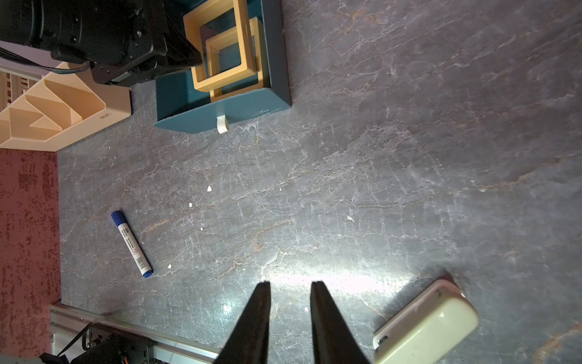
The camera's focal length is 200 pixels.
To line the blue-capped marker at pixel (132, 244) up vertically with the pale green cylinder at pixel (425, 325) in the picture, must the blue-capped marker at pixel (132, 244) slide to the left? No
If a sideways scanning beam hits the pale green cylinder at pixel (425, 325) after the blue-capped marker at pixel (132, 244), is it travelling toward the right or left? Right
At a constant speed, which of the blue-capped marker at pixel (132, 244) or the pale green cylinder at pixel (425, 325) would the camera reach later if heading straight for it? The blue-capped marker
